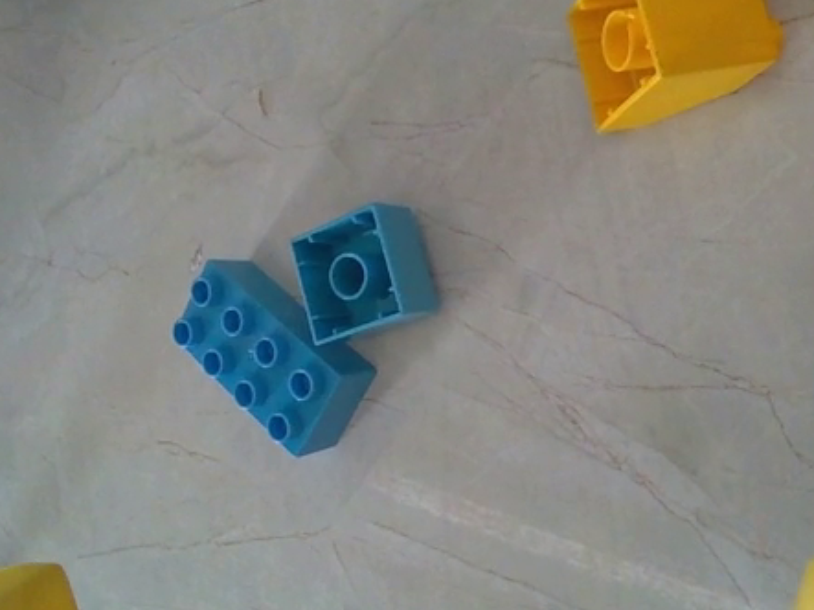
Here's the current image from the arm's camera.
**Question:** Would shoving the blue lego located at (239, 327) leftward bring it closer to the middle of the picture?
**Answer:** No

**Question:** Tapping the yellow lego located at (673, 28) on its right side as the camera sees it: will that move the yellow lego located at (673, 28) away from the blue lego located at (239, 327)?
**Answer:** No

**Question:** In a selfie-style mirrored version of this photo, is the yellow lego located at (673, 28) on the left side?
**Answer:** Yes

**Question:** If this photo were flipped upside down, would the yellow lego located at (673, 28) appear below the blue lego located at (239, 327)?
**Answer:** Yes

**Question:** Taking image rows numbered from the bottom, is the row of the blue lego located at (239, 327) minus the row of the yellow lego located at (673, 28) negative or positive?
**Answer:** Negative

